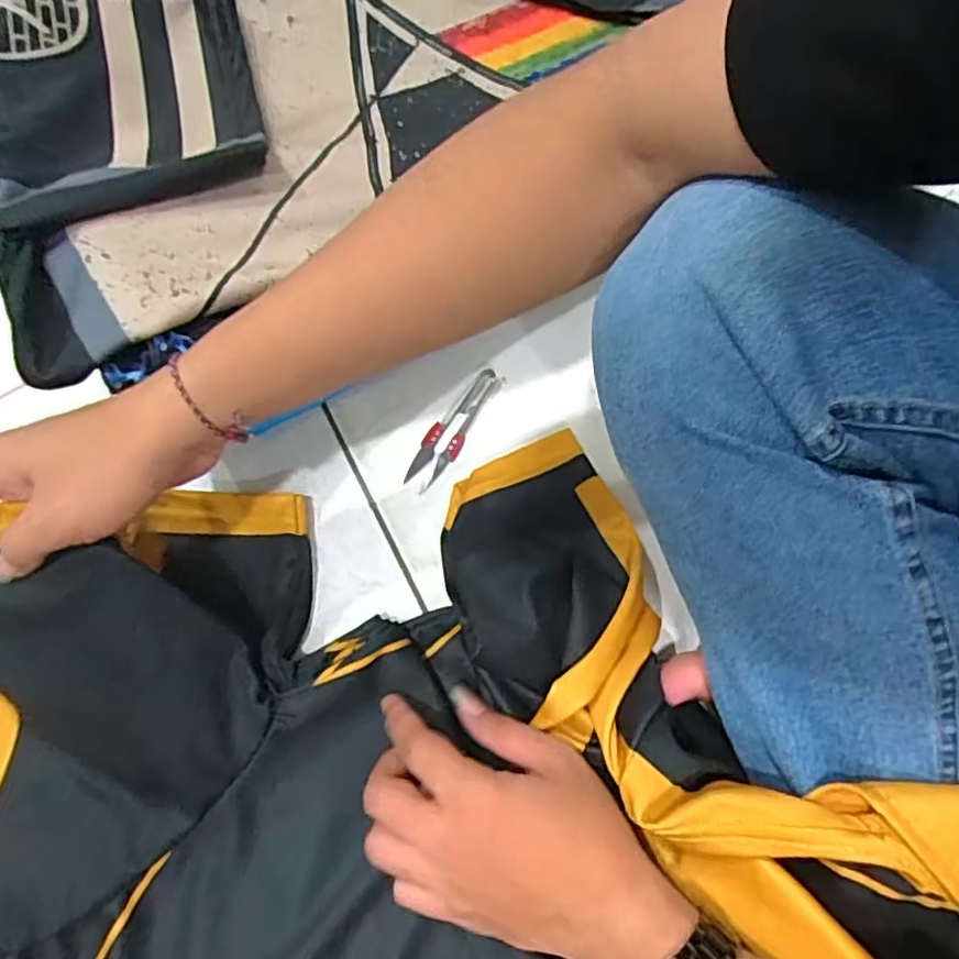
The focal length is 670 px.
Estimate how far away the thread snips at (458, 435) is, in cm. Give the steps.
Opposite edges: (494, 370), (418, 491)
True size ~ 10.0 cm
Size in the image = sqrt((494 - 418)**2 + (491 - 370)**2) = 143 px
Distance = focal length * true size / size in the image = 670 * 10.0 / 143 = 46.9 cm
